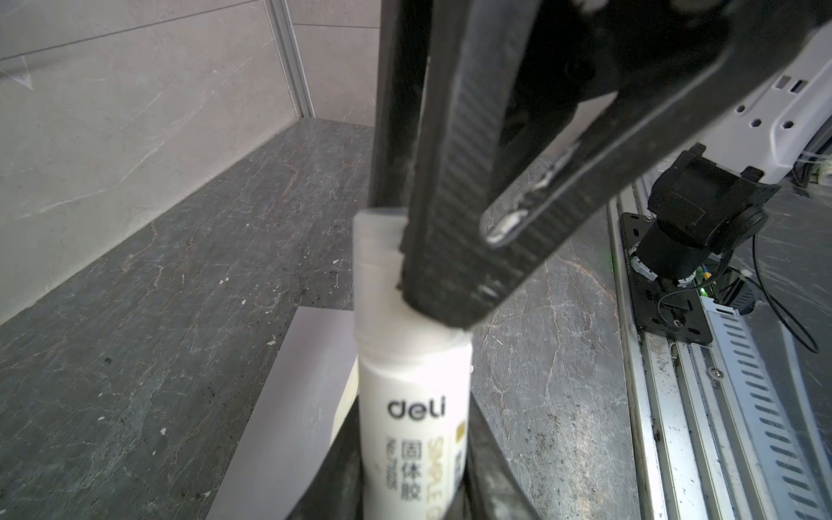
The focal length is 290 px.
Prompt: Determine whether the white cylindrical glue stick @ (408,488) is within 5cm of the end-effector fingertips. True or false?
Response: True.

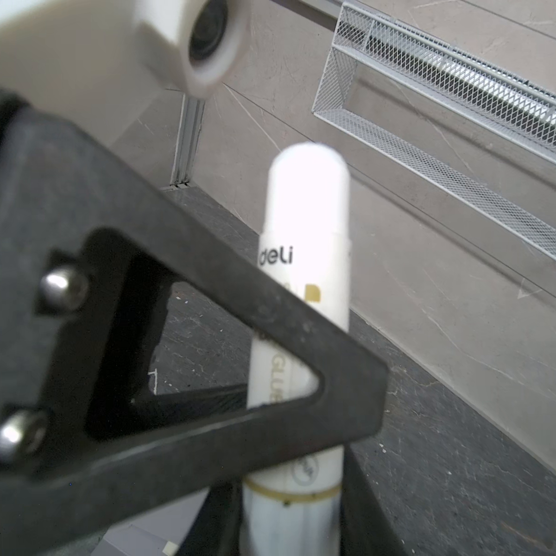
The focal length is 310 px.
Prompt: Determine whether the white glue stick is within 7cm of the end-effector fingertips. True or false?
Response: True.

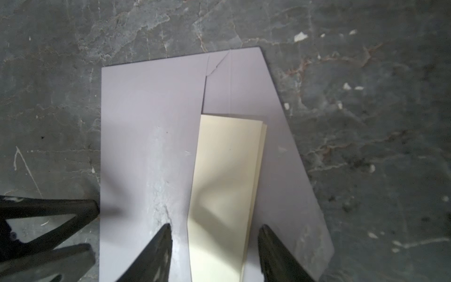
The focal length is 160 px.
Prompt: Determine whether the envelope is within 20cm of the end-effector fingertips. True or false?
Response: True.

